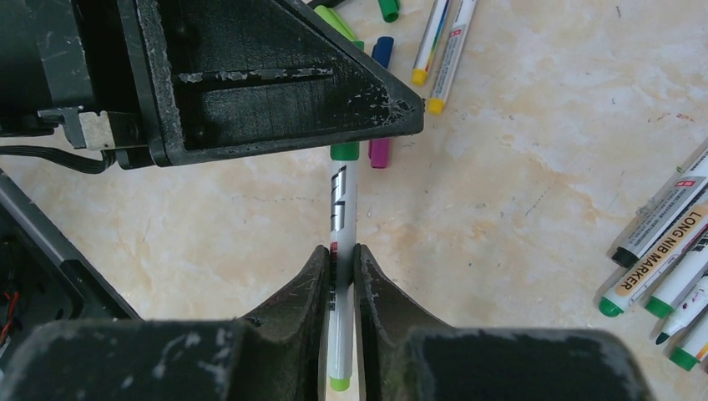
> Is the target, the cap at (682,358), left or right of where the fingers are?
right
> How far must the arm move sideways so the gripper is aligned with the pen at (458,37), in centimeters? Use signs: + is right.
+7.1
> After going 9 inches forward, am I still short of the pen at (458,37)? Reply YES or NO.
NO
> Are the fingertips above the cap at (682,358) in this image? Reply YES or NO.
YES
